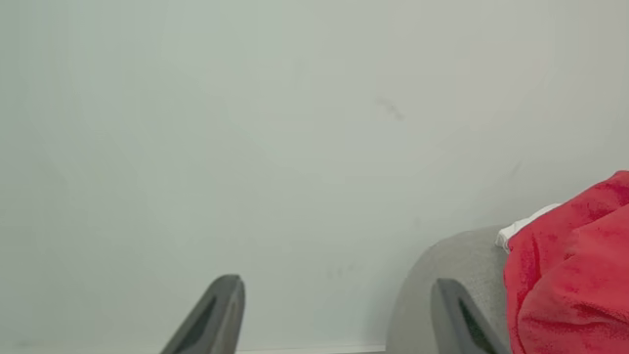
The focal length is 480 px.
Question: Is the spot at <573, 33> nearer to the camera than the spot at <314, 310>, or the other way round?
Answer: The spot at <573, 33>.

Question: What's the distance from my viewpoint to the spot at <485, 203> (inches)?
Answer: 24.1in.

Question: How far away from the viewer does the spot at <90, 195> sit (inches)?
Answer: 24.6in.

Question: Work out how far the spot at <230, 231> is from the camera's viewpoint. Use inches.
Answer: 25.1in.

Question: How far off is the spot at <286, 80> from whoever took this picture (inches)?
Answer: 22.5in.

